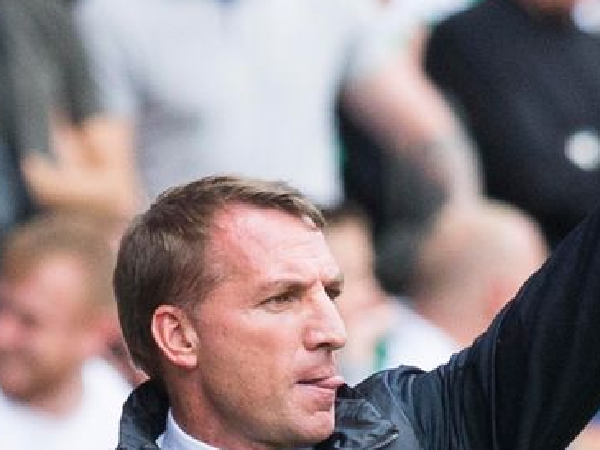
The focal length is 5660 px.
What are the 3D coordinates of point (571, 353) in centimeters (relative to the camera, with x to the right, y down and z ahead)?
(39, 19, 814)

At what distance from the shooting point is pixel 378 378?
8.71m

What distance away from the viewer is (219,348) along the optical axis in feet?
27.8

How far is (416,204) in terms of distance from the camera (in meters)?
16.8

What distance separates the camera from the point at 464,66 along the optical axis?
1711 centimetres

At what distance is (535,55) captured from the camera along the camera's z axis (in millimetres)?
17103

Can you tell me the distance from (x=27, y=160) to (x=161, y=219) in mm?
6898

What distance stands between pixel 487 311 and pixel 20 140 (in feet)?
4.54

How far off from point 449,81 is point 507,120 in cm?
30

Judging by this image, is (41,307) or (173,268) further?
(41,307)

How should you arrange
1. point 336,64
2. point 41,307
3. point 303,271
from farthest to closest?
point 336,64
point 41,307
point 303,271

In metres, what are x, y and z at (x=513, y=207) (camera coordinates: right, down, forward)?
(0.64, -0.05, 16.95)

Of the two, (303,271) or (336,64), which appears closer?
(303,271)

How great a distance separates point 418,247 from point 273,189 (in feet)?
25.1

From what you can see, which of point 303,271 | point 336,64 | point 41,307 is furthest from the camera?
point 336,64

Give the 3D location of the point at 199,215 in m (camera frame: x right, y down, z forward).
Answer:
(-0.15, -0.01, 8.52)

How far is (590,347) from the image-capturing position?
8.13 metres

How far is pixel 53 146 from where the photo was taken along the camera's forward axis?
15.6 metres

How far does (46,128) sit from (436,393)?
7098mm

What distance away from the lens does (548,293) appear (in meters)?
8.18

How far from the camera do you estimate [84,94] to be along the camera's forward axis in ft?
51.8

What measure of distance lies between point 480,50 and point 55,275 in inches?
134
